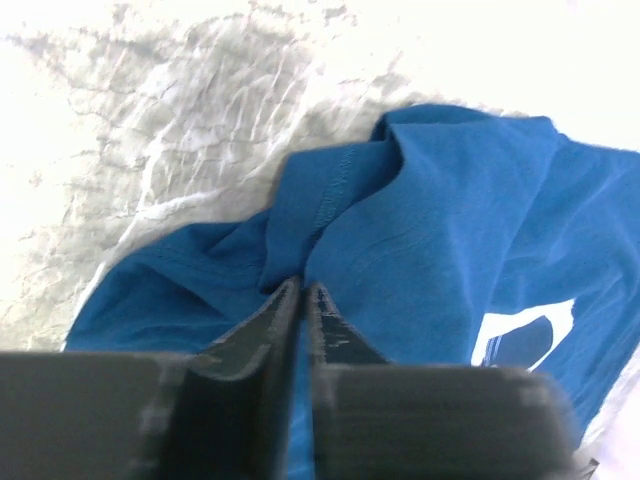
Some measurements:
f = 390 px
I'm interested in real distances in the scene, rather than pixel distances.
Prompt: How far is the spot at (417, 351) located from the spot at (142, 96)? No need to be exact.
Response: About 0.14 meters apart.

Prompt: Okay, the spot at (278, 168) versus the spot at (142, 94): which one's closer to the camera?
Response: The spot at (142, 94) is closest.

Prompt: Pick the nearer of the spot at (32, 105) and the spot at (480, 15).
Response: It looks like the spot at (32, 105) is nearer.

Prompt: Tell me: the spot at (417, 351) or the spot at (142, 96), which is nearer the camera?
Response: the spot at (142, 96)

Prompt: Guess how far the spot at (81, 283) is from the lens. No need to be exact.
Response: That's 0.13 meters.

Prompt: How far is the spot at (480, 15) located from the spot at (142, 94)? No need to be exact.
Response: It comes to 0.15 meters.

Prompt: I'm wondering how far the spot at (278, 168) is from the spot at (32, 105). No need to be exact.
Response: 0.08 meters or so.

